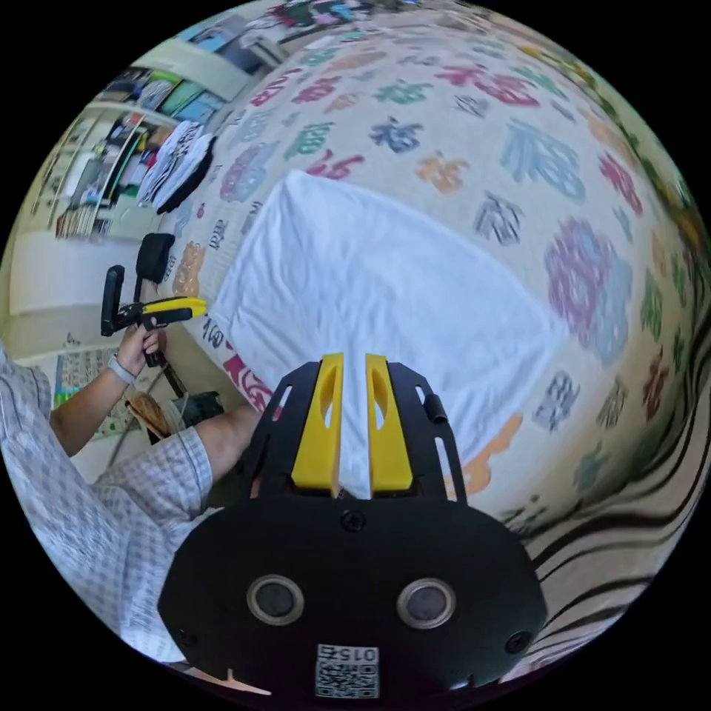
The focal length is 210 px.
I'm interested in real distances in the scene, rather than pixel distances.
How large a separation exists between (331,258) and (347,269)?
30mm

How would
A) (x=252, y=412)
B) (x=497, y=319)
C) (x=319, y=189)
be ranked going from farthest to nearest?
(x=252, y=412) > (x=319, y=189) > (x=497, y=319)

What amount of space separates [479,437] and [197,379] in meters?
1.60

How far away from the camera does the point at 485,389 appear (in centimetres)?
20.5

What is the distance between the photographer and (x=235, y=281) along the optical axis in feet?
1.05

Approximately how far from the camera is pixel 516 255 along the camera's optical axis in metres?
0.17

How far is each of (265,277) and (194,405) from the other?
1.01 metres

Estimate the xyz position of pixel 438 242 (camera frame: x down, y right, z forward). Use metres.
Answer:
(-0.132, 0.095, 0.200)

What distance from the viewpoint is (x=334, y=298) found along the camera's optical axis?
0.839 feet

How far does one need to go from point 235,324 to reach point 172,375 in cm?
159.0

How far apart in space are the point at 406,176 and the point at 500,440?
34.6cm

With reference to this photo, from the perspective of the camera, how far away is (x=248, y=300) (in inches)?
12.37

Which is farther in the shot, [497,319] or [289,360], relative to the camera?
[289,360]

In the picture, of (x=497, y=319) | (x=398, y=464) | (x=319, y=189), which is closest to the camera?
(x=398, y=464)

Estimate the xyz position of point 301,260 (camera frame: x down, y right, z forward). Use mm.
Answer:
(-140, -72, 265)

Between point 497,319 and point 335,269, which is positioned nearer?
point 497,319

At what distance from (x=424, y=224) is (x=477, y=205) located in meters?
0.07

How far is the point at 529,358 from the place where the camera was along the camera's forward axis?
18.1cm

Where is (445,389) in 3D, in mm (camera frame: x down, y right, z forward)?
(33, 105, 222)

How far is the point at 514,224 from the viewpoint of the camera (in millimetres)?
160

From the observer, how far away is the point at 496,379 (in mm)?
199

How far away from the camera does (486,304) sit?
0.19 meters

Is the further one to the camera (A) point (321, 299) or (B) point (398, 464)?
(A) point (321, 299)
